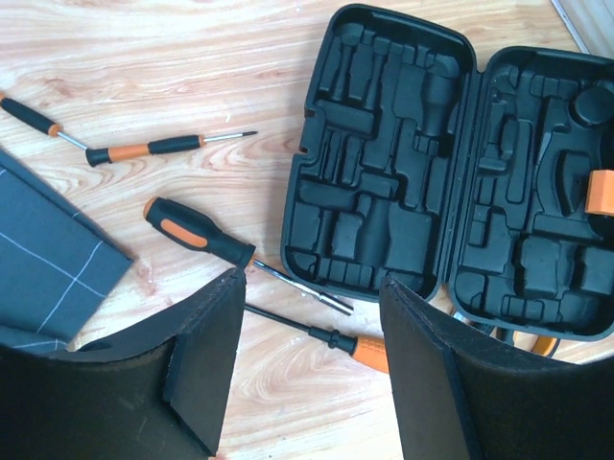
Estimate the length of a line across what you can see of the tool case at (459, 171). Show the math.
True size ~ 26.2 cm
Opposite edges: (302, 140), (585, 196)
Size in the image = sqrt((585 - 302)**2 + (196 - 140)**2) = 288 px
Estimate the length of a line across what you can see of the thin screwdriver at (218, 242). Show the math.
True size ~ 19.7 cm
Opposite edges: (145, 206), (352, 309)
Size in the image = sqrt((352 - 145)**2 + (309 - 206)**2) = 231 px
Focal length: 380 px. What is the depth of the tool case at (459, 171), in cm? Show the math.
Depth = focal length * true size / size in the image = 380 * 26.2 / 288 = 34.6 cm
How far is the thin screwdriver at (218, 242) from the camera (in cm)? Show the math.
Depth = focal length * true size / size in the image = 380 * 19.7 / 231 = 32.4 cm
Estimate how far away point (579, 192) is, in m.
0.338
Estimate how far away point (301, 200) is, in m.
0.325
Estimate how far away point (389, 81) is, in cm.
33.7
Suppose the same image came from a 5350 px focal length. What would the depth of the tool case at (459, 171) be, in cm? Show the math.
Depth = focal length * true size / size in the image = 5350 * 26.2 / 288 = 486.7 cm
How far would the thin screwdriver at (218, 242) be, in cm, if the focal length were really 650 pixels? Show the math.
Depth = focal length * true size / size in the image = 650 * 19.7 / 231 = 55.4 cm
